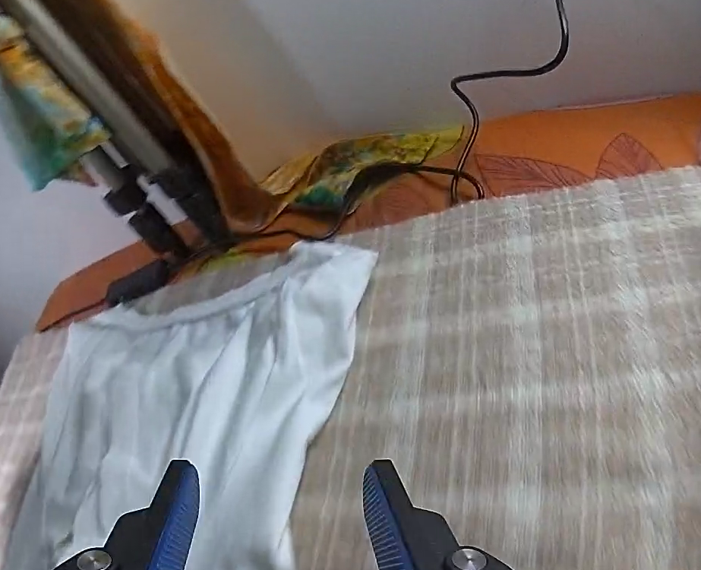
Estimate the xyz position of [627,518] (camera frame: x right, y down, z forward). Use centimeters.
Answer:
(9.2, 6.8, 11.5)

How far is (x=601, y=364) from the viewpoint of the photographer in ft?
0.502

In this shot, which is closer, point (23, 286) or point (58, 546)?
point (58, 546)

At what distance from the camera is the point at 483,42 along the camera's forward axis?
0.238m

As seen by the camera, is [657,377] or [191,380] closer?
[657,377]

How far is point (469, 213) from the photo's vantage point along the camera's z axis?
0.229m

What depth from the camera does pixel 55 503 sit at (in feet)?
0.730

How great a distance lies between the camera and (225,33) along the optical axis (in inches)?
9.81

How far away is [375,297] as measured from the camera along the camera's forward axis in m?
0.221

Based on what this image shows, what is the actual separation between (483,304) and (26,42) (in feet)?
0.904

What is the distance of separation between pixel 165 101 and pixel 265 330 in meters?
0.147

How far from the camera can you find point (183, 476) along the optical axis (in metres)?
0.097

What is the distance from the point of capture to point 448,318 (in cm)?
19.6

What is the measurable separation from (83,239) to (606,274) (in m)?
0.450

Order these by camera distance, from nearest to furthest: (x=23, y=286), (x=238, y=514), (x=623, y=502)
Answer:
(x=623, y=502) < (x=238, y=514) < (x=23, y=286)

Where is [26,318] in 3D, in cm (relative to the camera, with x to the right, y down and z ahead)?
(-46.7, 3.4, 55.9)

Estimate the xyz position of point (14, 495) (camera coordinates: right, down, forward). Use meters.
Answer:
(-0.259, 0.158, 0.264)

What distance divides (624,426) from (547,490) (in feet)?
0.116

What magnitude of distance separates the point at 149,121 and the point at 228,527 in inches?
9.03

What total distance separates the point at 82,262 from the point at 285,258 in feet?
0.996

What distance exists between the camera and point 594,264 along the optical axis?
0.593 ft

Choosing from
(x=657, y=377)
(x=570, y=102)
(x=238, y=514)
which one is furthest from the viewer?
(x=570, y=102)

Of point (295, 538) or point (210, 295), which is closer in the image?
point (295, 538)
